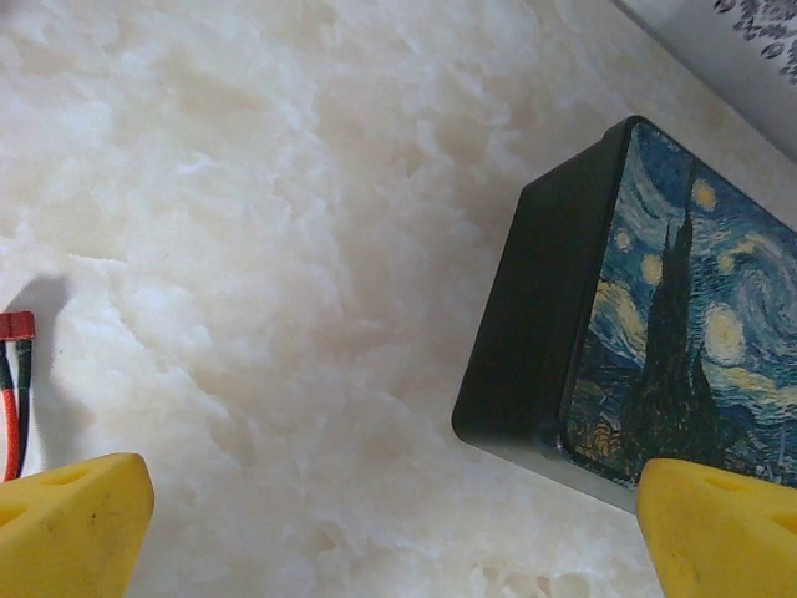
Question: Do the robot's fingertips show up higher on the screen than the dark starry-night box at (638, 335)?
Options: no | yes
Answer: no

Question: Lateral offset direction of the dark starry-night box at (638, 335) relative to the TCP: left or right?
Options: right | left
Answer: right

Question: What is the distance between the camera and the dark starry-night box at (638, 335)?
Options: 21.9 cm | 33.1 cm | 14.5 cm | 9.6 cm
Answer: 21.9 cm

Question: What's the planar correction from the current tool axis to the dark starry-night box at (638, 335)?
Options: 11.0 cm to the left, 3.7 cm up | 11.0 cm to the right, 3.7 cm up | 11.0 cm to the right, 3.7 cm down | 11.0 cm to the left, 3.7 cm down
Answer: 11.0 cm to the right, 3.7 cm down

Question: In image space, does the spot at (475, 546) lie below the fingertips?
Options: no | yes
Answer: yes

